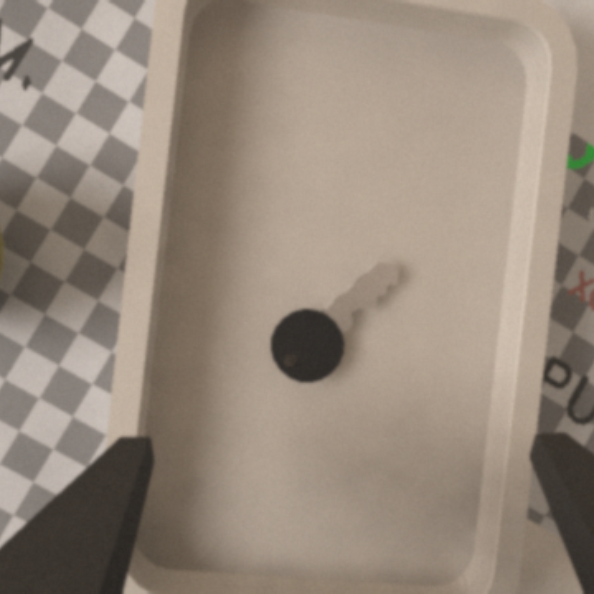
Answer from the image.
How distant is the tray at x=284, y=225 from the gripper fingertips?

0.07m

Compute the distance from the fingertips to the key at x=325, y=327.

0.04m

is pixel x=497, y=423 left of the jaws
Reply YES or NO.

NO

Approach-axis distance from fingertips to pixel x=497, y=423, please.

0.03m

